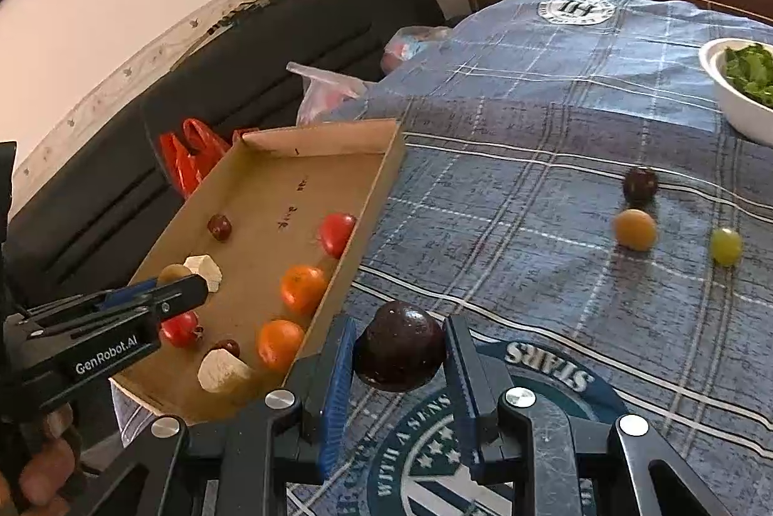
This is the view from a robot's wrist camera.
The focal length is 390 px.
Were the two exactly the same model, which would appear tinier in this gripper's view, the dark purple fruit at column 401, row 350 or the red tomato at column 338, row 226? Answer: the red tomato
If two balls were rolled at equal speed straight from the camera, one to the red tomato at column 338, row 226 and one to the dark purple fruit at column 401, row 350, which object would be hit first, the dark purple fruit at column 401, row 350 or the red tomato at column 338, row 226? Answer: the dark purple fruit
